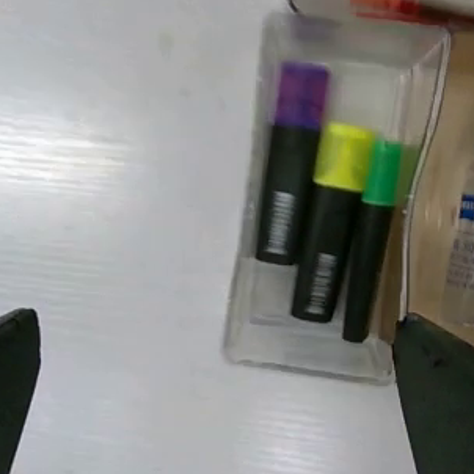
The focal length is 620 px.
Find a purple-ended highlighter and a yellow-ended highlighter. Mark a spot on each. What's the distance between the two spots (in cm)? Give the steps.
Purple-ended highlighter: at (288, 164), depth: about 31.9 cm
Yellow-ended highlighter: at (333, 222), depth: about 32.1 cm
Offset across the image: about 3.8 cm
Depth offset = 32.1 - 31.9 = 0.2 cm
Straight-line distance = sqrt(offset across the image^2 + depth offset^2) = sqrt(3.8^2 + 0.2^2) = 3.8 cm
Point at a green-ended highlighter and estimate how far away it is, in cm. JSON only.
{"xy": [369, 236], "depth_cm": 31.6}
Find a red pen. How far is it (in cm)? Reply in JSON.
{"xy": [452, 14], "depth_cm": 32.2}
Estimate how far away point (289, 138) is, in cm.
31.7
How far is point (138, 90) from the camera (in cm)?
33.4
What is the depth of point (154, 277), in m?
0.346
